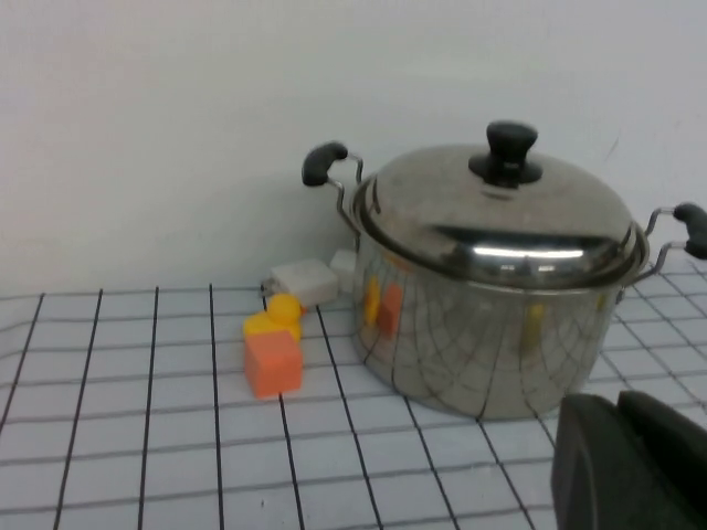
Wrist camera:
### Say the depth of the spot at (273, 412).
495 millimetres.

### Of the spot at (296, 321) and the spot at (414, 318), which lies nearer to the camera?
The spot at (414, 318).

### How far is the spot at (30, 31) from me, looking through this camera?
502 millimetres.

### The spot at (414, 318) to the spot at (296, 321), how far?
122 millimetres.

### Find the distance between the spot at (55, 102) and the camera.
532 millimetres.

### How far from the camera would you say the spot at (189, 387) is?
511 millimetres.

